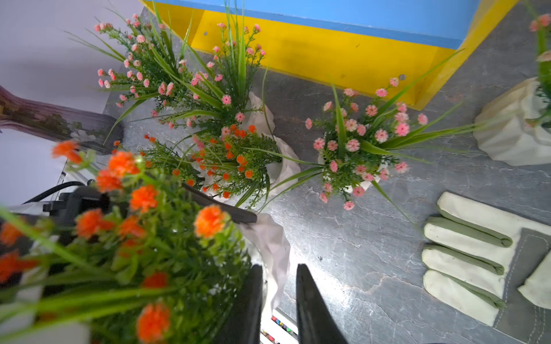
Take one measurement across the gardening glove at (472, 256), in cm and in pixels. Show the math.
Actual size: about 13.2 cm
Edge pixels: (447, 303), (499, 209)
Apparent size = sqrt((499 - 447)^2 + (303 - 209)^2) = 107 px
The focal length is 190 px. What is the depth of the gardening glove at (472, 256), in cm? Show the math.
Depth = focal length * actual size / apparent size = 190 * 13.2 / 107 = 23.4 cm
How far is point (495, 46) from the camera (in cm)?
27.5
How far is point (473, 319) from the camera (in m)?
0.248
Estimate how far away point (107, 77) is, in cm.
29.3
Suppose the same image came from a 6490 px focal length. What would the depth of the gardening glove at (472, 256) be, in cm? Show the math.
Depth = focal length * actual size / apparent size = 6490 * 13.2 / 107 = 800.6 cm
